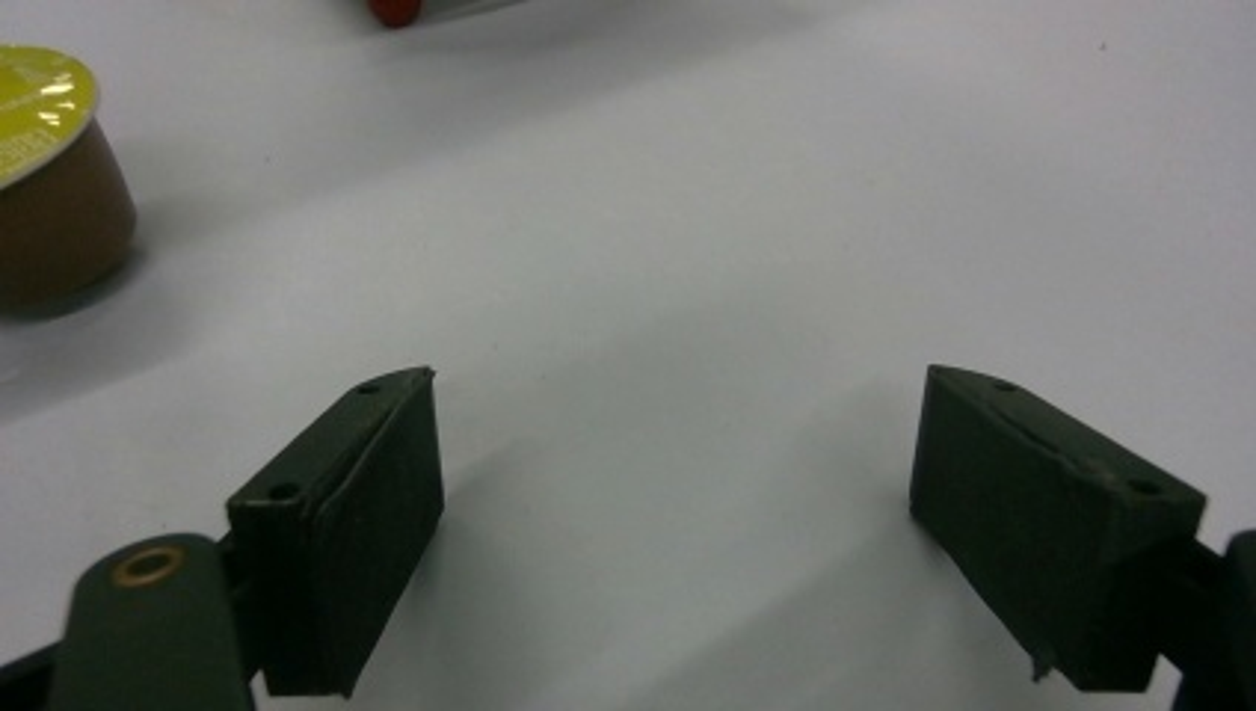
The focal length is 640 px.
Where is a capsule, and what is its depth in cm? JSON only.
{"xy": [42, 179], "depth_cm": 10.4}
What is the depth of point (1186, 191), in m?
0.150
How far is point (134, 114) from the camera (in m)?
0.170
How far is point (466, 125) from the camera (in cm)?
16.6
